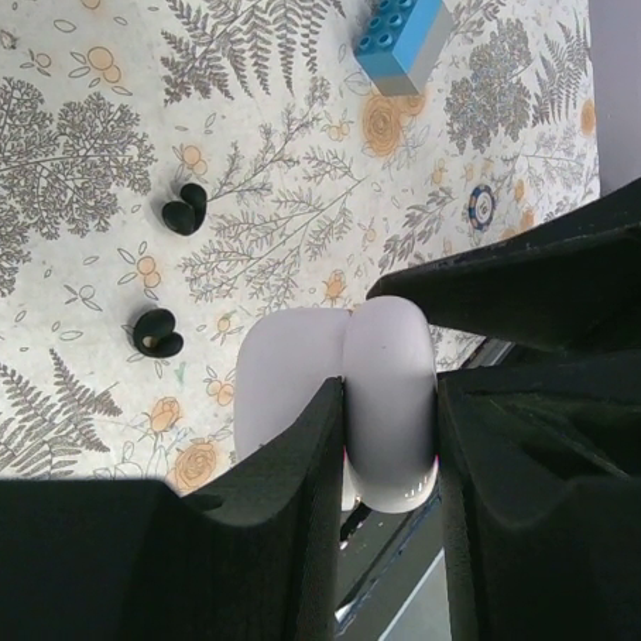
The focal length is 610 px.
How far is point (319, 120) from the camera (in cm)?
37.6
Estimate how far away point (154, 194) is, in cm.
29.8
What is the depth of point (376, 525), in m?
0.492
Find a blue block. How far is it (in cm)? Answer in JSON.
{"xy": [387, 48], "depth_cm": 37.5}
